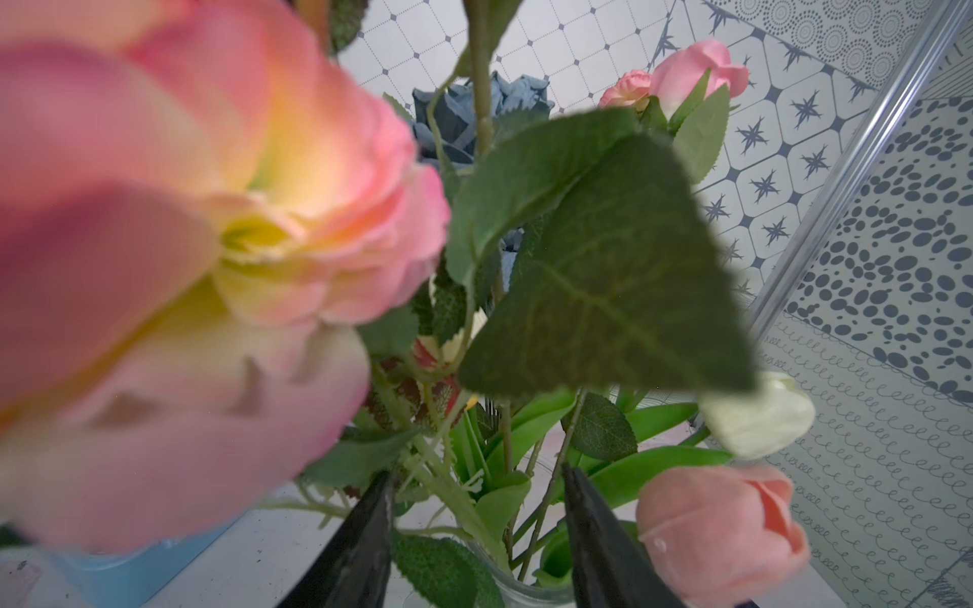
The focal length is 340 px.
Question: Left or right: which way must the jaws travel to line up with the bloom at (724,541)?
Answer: right

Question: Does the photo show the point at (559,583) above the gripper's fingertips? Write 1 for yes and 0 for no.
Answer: 0

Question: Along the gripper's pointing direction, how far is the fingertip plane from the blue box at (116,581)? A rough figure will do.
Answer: 6 centimetres

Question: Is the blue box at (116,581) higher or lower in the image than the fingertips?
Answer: lower

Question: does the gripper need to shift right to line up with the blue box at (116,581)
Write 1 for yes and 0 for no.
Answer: 0

